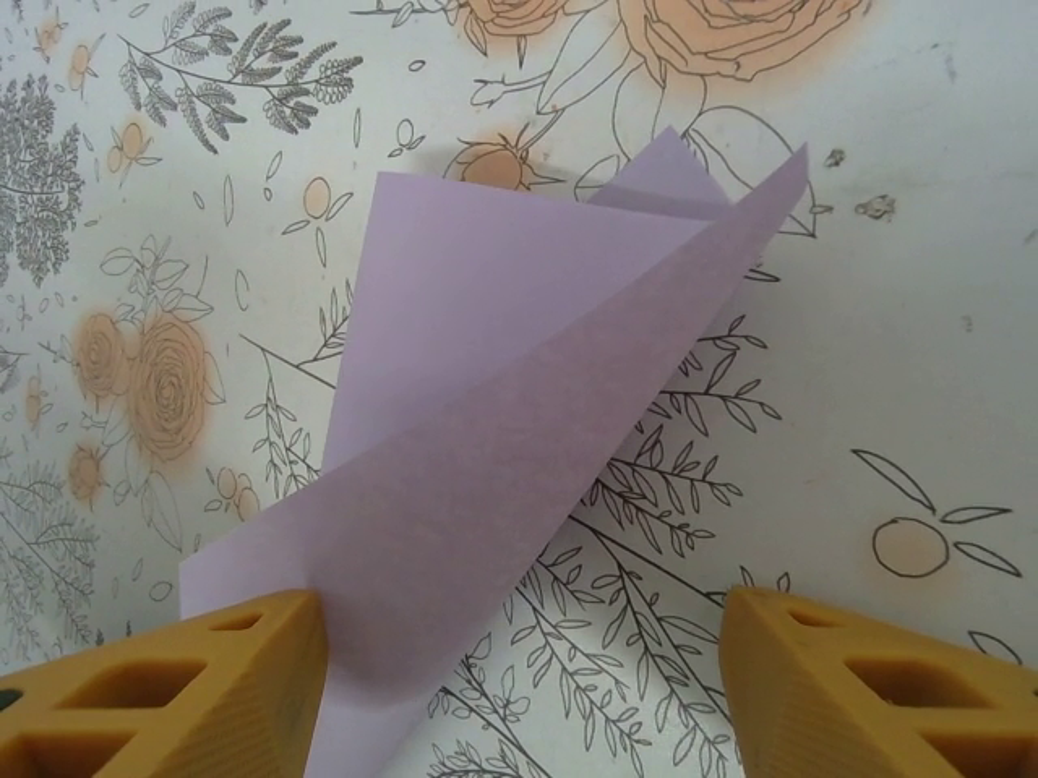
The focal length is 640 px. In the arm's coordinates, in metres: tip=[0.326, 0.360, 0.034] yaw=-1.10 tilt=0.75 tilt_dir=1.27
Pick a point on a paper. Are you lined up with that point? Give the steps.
Paper: pixel (527, 389)
Where the gripper would land if lowered straight down: (584, 591)
Offset right in the image: about 0.006 m (as if seen from straight overhead; perspective puts the point's pixel left of the landing spot)
Offset up in the image: about 0.033 m
Image right, in the arm's axes = (cos(yaw), sin(yaw)) = (cos(-1.10), sin(-1.10)) = (0.454, -0.891)
Image up, in the arm's axes = (-sin(yaw), cos(yaw)) = (0.891, 0.454)
Move = offset right * image right + offset up * image up = 0.006 * (0.454, -0.891) + 0.033 * (0.891, 0.454) = (0.032, 0.010) m
New position = tip + move = (0.326, 0.360) + (0.032, 0.010) = (0.358, 0.370) m
Distance to move = sqrt(0.032^2 + 0.010^2) = 0.034 m
Lined up (within 0.02 m)? 0.034 >= 0.02, so no
